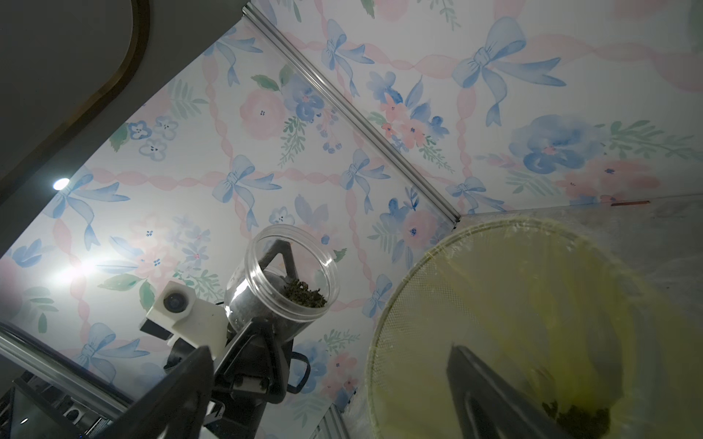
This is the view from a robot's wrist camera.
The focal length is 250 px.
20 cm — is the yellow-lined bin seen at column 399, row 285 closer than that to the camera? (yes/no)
No.
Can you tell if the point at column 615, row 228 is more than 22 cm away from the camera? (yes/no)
Yes.
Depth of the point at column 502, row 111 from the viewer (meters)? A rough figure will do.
0.51
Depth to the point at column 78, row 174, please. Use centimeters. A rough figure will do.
60
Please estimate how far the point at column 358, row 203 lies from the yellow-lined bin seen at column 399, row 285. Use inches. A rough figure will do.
19
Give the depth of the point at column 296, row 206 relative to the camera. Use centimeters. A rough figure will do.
76
